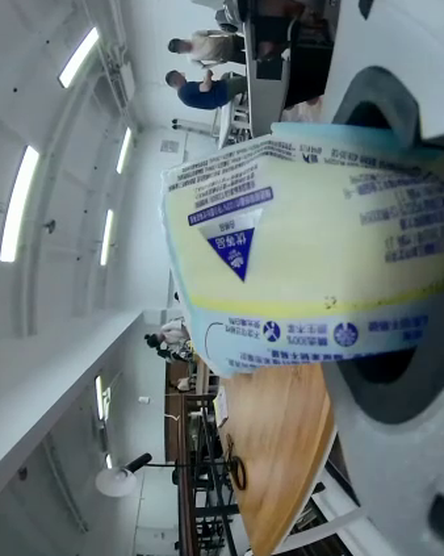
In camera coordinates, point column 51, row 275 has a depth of ten feet.
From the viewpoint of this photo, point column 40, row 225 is eight feet away.
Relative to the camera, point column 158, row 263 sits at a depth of seventeen feet.
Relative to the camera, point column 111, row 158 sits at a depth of thirteen feet.
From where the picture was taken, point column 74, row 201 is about eleven feet away.
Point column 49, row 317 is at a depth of ten feet.
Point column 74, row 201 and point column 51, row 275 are five feet apart.
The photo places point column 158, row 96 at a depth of twelve feet.
